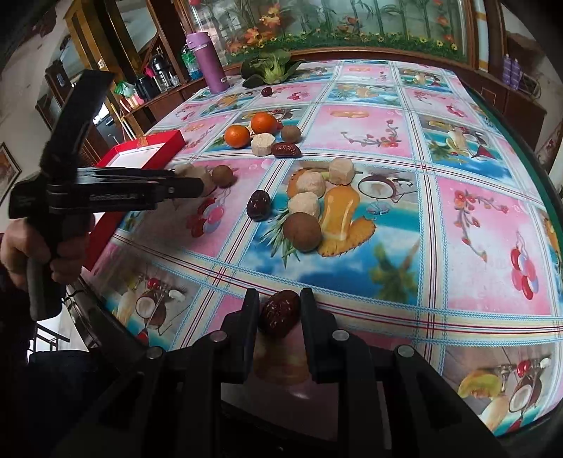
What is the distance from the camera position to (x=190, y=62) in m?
1.064

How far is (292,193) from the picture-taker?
0.184 m

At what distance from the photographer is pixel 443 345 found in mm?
85

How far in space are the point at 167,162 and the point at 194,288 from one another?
0.244 metres

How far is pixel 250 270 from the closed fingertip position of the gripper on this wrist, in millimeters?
32

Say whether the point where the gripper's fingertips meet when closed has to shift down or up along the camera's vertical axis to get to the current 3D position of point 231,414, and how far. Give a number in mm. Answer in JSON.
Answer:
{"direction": "down", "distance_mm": 59}

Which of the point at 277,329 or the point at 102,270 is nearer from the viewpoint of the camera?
the point at 277,329

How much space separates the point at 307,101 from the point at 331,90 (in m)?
0.069

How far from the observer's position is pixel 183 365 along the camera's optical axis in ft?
0.211

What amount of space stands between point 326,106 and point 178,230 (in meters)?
0.272

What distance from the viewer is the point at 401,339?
0.096m

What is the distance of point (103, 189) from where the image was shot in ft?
0.322

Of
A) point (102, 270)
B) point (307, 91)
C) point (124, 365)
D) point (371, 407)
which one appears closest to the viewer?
point (371, 407)

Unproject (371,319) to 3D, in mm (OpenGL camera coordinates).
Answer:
(53, -46, -109)

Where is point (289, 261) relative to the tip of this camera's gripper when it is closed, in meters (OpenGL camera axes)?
(0.006, 0.021, -0.016)

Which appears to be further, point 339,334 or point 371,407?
point 339,334

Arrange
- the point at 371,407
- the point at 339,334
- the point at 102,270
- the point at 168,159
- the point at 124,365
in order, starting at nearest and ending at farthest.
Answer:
the point at 371,407 < the point at 339,334 < the point at 124,365 < the point at 102,270 < the point at 168,159

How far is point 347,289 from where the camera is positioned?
4.87 inches

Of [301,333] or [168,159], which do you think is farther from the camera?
[168,159]

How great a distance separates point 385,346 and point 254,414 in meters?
0.080

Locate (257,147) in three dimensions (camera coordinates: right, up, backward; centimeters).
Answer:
(-2.3, 9.9, -22.3)

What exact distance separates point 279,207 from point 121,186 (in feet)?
0.402

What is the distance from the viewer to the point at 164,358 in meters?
0.062

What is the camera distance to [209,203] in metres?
0.204

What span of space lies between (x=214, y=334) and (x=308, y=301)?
49mm

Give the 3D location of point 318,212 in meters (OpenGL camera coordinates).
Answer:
(0.029, 0.018, -0.156)

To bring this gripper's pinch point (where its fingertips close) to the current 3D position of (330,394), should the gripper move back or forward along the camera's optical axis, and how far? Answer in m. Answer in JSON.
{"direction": "back", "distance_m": 0.041}
